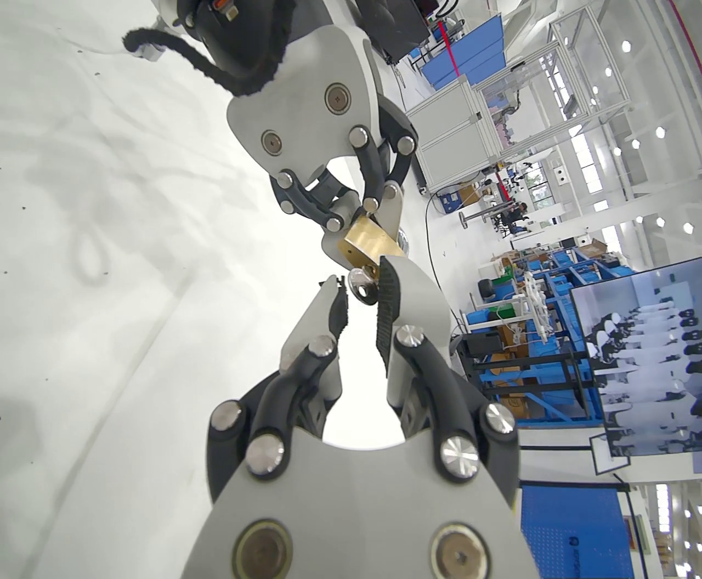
Work out which of the surface at [452, 23] and the surface at [539, 299] is closer to the camera.
surface at [539, 299]

ok so the surface at [173, 399] and the surface at [475, 90], which one is further away from the camera in this shot
surface at [475, 90]

In this picture, how far from the camera is the surface at [601, 532], in metres? Digits only.
1.96

I'm trying to tell which is farther from the camera, the surface at [590, 503] or the surface at [200, 446].
surface at [590, 503]

